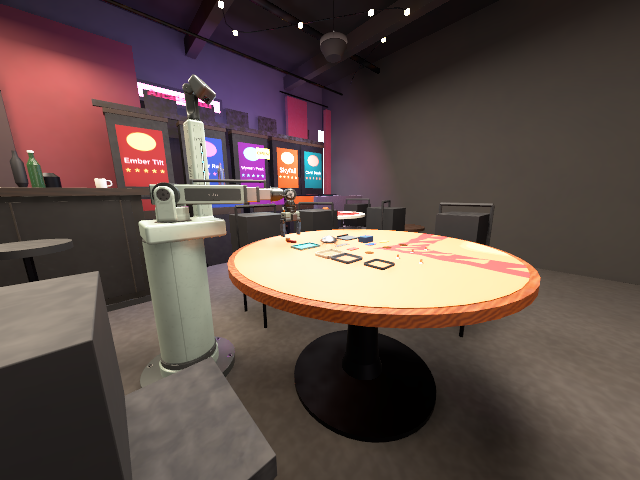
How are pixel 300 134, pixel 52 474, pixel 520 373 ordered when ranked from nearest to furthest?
pixel 52 474 < pixel 520 373 < pixel 300 134

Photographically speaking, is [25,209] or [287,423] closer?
[287,423]

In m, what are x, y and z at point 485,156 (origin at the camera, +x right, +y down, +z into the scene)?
(2.360, -1.191, 3.300)

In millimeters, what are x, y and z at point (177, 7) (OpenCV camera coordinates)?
(-1863, -3039, 3025)

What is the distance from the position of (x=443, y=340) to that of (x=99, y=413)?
1780mm

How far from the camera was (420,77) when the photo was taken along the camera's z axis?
12.433 ft

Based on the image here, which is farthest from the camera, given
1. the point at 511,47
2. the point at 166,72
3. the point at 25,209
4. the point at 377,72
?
the point at 377,72

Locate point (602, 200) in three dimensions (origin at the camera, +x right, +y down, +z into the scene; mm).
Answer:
(3145, -440, 2577)

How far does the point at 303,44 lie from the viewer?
12.480 ft

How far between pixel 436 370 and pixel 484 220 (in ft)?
3.682

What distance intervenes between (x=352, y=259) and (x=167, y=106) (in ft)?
13.112

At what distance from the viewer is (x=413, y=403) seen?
1.076m

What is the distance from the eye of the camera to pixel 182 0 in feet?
9.571

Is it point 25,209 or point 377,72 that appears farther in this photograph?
point 377,72

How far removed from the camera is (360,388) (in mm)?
1145

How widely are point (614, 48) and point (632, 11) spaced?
0.979 feet

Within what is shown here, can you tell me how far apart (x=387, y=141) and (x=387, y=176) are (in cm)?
64.3

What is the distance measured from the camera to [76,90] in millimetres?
2810

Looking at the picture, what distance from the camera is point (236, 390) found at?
120.2 cm

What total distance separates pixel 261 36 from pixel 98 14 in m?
2.028

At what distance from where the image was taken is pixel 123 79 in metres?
3.072

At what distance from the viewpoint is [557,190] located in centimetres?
282.2

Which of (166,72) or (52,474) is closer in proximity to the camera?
(52,474)
